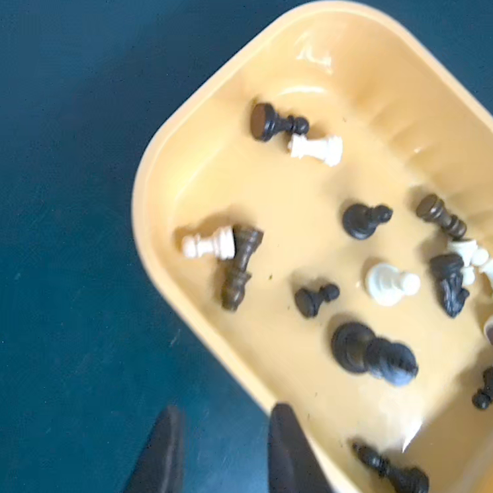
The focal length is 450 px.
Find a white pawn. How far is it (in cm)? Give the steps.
Location: (391, 283)
Edges: (366, 276), (412, 295)
Apparent span = √((412 - 366)² + (295 - 276)²) = 50 px
Real span ≈ 2.7 cm
Distance = focal length × real span / apparent span = 450 × 2.7 / 50 = 24.3 cm
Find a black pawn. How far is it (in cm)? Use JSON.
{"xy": [409, 482], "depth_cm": 22.4}
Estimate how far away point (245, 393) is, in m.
0.233
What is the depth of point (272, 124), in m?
0.245
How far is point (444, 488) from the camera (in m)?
0.232
